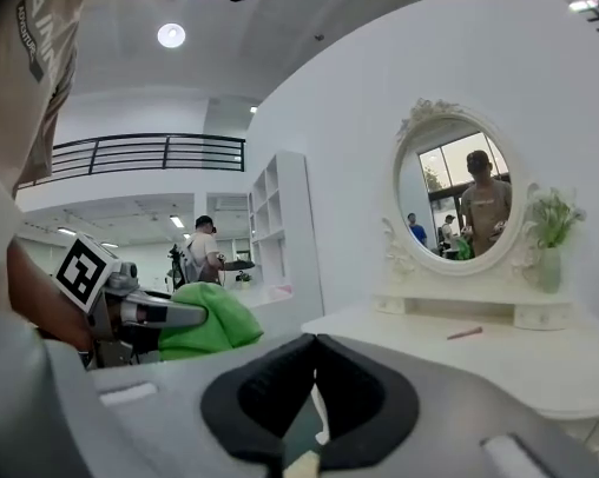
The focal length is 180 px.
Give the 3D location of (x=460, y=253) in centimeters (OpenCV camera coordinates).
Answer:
(62.0, 5.6, 52.6)

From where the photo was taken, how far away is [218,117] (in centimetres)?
381.3

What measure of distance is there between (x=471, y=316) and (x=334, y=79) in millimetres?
1658

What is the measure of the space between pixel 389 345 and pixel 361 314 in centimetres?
28.9

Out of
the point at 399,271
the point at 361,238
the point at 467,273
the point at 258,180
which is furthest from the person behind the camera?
the point at 258,180

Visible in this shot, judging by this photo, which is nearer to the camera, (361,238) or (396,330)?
(396,330)

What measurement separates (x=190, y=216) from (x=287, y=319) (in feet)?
14.28

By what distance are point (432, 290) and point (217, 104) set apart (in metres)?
5.68

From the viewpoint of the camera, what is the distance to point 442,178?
0.58 metres

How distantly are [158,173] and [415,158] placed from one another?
383.6 centimetres

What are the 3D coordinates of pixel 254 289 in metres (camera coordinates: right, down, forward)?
(-0.474, 0.517, 1.776)

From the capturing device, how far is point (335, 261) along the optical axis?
1211 millimetres

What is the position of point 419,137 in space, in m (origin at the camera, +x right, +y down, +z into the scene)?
(0.530, -0.467, 0.629)

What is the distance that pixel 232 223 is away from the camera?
17.087ft

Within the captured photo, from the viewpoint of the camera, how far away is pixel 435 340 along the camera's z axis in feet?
1.26

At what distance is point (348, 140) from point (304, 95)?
0.92m

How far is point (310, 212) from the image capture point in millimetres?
1448

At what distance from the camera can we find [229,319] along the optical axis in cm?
22.5

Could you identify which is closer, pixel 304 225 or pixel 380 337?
pixel 380 337

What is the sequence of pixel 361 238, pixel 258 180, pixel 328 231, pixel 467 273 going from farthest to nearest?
1. pixel 258 180
2. pixel 328 231
3. pixel 361 238
4. pixel 467 273

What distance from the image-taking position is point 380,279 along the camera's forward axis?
86.1 centimetres

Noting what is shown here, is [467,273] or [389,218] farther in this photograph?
[389,218]

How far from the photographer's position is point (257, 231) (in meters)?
1.95
